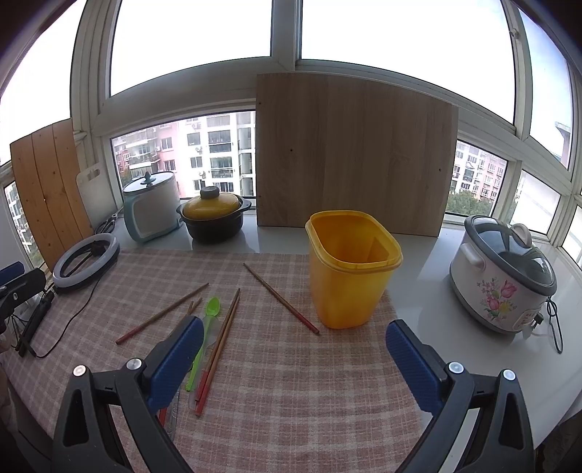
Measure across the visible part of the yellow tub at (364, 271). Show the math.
Actual span ≈ 18.8 cm
Opposite edges: (351, 210), (360, 324)
Span in pixels = √((360 − 351)² + (324 − 210)²) = 114 px
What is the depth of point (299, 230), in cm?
59.4
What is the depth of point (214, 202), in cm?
50.4
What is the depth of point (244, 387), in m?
0.26
